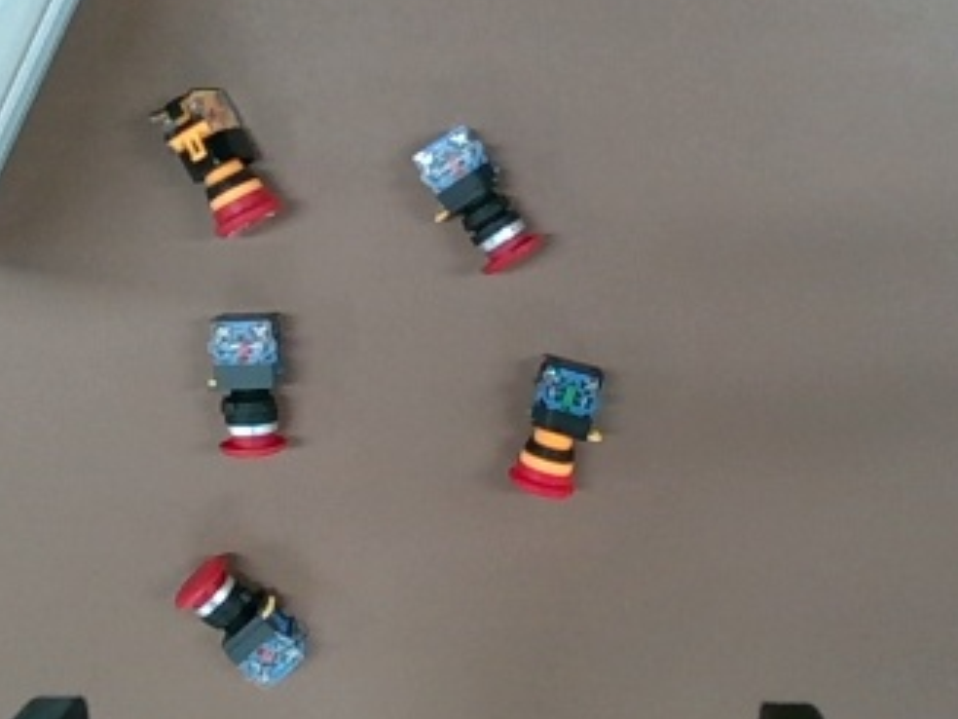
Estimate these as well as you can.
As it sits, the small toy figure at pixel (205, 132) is 3.6 cm tall.
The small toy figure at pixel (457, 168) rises 3.0 cm from the table.
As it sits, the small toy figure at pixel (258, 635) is 3.1 cm tall.
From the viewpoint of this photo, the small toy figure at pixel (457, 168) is 59.6 cm away.
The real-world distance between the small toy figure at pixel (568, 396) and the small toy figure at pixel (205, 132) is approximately 23.7 cm.
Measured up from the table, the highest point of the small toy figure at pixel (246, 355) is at 3.2 cm.
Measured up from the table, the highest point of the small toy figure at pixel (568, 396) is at 2.9 cm.
